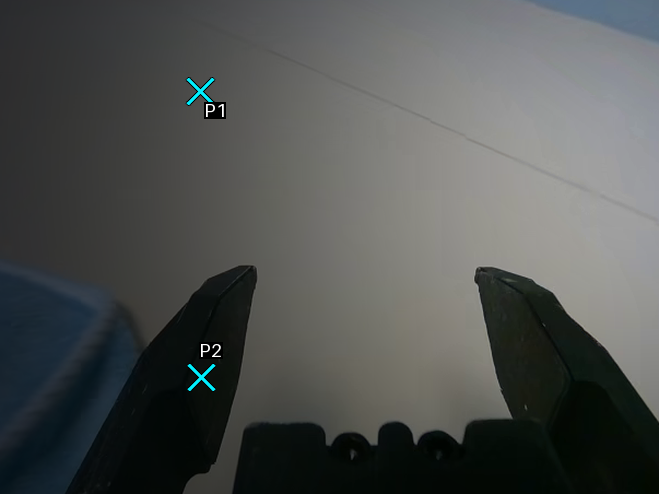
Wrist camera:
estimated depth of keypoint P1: 377 mm
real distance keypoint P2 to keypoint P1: 346 mm
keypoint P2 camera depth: 85 mm
